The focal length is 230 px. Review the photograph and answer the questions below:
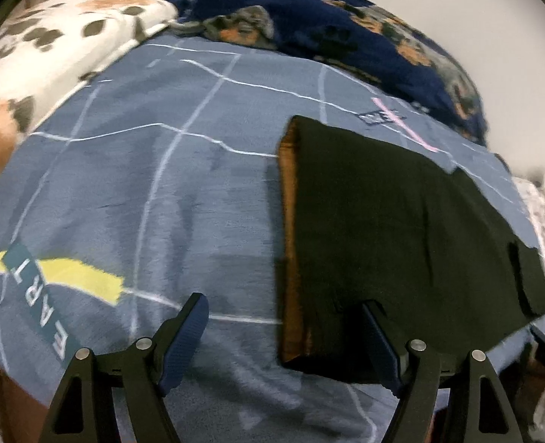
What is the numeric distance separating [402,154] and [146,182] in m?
0.183

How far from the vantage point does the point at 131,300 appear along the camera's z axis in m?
0.105

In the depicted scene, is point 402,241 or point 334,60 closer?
point 402,241

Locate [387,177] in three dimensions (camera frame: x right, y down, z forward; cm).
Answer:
(7.6, -3.0, 13.9)

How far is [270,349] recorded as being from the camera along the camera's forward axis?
0.360ft

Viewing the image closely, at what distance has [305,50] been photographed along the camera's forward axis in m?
0.320

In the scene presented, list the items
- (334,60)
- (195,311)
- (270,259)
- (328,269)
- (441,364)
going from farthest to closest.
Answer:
(334,60), (270,259), (328,269), (195,311), (441,364)

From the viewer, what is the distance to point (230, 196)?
6.04 inches

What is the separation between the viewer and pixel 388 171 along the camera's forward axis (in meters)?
0.140

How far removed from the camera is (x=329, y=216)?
0.129 metres

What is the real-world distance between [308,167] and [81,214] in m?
0.156

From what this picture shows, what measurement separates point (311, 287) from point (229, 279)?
46 millimetres

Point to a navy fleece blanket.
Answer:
[374, 43]

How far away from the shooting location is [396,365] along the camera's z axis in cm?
5.8

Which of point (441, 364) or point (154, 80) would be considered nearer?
point (441, 364)

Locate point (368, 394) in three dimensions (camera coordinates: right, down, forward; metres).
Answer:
(0.057, 0.102, 0.101)

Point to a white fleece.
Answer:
(60, 28)

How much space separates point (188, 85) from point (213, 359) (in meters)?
0.252

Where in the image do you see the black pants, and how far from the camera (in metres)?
(404,236), 0.127 metres

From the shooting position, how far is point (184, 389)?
0.290 feet

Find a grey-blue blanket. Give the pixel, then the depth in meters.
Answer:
[158, 190], 0.138 meters
